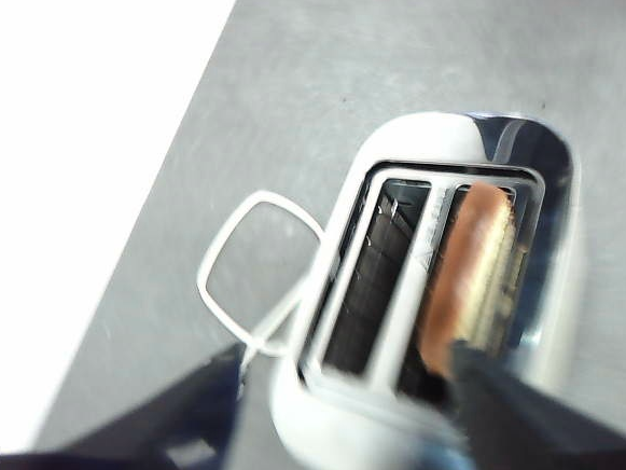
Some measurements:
Query: If depth keying removed only the more distant of the toaster at pixel (423, 430) and the bread at pixel (468, 273), would the bread at pixel (468, 273) stay in the picture? Answer in JSON.
Result: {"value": "no"}
Query: Which way, right or left, should the robot turn its wrist to bring the toaster at pixel (423, 430) to the middle of the picture? Answer in JSON.
Result: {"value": "right"}
Query: In standard image coordinates, is the x value of the toaster at pixel (423, 430) less than half the image width? Answer in JSON.
Result: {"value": "no"}
Query: Should the gripper head left in the camera's view if it wants to get sideways closer to the bread at pixel (468, 273)? Answer in JSON.
Result: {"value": "no"}
